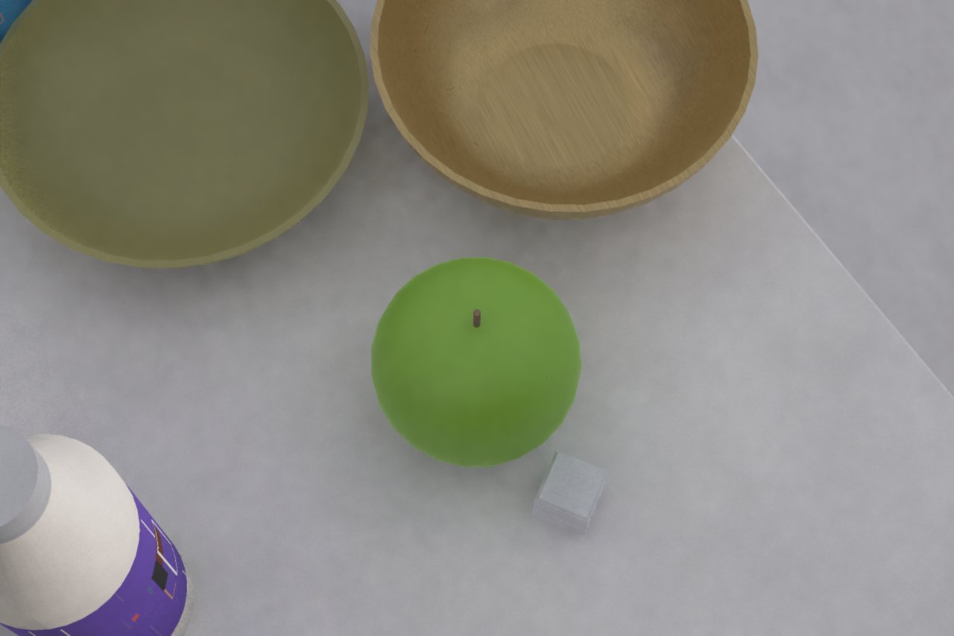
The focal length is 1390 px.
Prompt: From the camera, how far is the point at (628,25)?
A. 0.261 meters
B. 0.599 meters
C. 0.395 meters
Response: B

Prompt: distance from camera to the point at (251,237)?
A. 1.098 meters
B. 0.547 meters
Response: B

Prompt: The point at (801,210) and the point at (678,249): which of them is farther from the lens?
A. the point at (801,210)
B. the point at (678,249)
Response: A

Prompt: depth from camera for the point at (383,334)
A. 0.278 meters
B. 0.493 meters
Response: B

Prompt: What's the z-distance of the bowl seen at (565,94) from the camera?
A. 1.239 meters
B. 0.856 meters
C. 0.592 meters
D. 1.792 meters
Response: C

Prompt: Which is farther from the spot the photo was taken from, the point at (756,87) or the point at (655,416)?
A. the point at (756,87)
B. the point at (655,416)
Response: A

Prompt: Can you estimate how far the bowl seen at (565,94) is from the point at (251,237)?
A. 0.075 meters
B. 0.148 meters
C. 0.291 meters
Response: B

